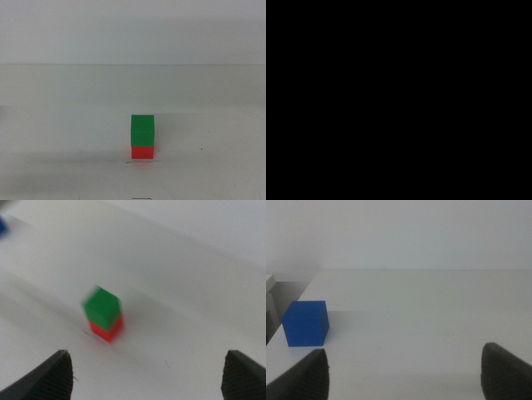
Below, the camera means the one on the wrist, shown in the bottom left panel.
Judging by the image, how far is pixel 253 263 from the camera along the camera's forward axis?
0.638 m

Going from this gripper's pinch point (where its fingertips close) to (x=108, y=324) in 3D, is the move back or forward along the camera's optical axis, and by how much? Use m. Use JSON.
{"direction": "forward", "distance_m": 0.348}

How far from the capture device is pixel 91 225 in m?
0.748

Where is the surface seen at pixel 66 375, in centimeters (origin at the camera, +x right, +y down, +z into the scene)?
(-2.9, 3.3, 10.9)

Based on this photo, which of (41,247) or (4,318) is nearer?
(4,318)

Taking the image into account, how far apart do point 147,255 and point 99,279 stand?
149 millimetres

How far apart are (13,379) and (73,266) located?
303 mm

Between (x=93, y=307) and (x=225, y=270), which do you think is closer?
(x=93, y=307)

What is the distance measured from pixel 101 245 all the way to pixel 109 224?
0.091 m

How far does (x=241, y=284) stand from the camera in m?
0.616

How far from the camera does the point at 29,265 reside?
654mm

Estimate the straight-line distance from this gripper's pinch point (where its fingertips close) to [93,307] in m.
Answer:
0.339

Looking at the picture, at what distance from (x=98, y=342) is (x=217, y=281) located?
0.327m

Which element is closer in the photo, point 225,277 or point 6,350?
point 6,350

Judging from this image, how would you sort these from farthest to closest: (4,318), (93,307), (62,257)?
(62,257) → (4,318) → (93,307)

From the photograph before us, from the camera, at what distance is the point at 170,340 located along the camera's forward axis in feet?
1.731

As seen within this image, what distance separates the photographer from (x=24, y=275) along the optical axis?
24.94 inches

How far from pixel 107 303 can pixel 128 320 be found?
0.117 m

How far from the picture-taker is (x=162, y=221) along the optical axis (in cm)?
71.3

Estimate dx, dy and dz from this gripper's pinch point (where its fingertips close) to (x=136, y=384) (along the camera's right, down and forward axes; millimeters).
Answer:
(-1, 126, 354)

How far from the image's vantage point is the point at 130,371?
48.8 cm

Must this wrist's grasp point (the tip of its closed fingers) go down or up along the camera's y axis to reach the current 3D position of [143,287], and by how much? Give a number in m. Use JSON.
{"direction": "up", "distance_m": 0.062}

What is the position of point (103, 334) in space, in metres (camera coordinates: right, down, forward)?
(-0.060, 0.071, 0.509)

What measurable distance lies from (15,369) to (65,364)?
17.69 inches

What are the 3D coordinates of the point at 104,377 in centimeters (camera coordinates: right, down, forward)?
(-5.4, 14.8, 48.2)

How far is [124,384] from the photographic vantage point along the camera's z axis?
1.550 feet

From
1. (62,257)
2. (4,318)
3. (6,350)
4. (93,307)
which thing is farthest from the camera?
(62,257)
